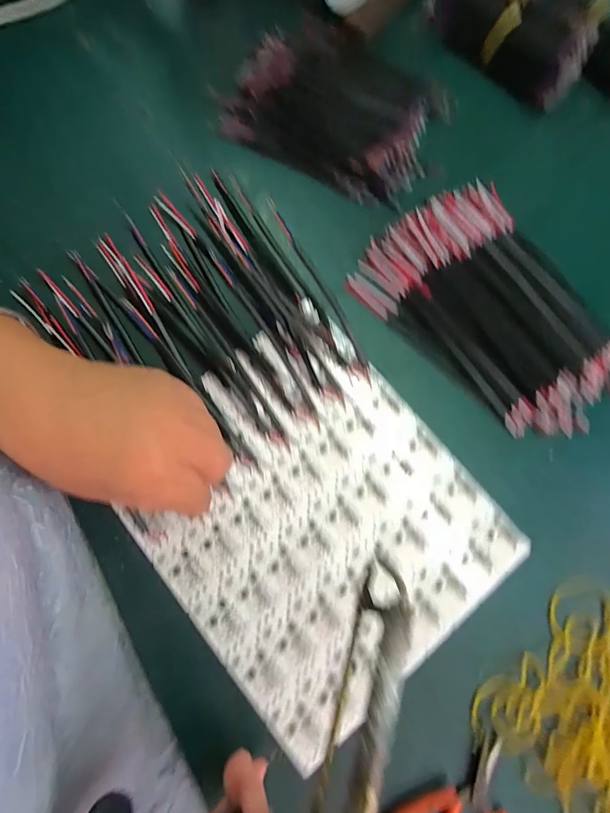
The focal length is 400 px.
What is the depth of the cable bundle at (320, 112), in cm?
33.5
